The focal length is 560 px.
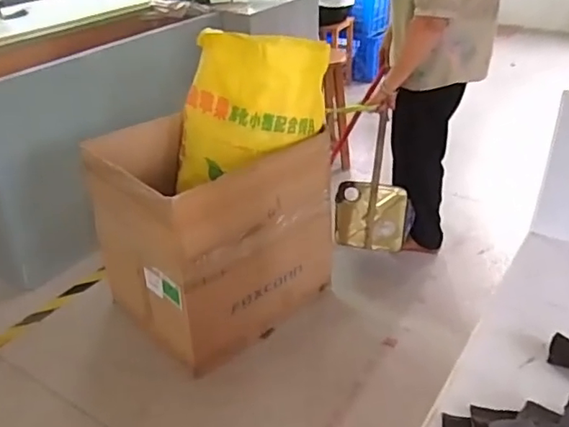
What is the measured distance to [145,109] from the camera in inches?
92.45

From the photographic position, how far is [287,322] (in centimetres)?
192.4

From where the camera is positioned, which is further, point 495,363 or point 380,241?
point 380,241

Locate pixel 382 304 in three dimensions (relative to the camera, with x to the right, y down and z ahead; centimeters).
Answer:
(35.5, 33.0, 204.1)

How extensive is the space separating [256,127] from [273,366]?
0.73 metres

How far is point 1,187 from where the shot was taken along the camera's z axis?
6.366 feet

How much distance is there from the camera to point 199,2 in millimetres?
2625

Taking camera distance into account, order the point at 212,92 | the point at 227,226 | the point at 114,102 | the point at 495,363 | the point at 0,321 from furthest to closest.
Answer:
the point at 114,102
the point at 0,321
the point at 212,92
the point at 227,226
the point at 495,363

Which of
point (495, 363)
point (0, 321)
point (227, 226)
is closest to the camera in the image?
point (495, 363)

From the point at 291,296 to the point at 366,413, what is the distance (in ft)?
1.57

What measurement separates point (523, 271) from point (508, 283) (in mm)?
39

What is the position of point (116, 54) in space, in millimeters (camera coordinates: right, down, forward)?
(-649, -614, 2176)

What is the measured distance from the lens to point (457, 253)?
7.828 ft

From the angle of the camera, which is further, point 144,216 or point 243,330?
point 243,330

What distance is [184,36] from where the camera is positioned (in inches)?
93.75

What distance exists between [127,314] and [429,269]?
1101mm

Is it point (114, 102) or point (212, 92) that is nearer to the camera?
point (212, 92)

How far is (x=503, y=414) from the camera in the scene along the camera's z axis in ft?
2.04

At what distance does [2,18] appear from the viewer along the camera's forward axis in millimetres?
2498

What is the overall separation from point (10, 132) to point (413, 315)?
4.884ft

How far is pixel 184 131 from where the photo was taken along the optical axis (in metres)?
1.89

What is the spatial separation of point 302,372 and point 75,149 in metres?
1.17

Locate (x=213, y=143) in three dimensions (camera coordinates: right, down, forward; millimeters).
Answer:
(-220, -216, 1746)
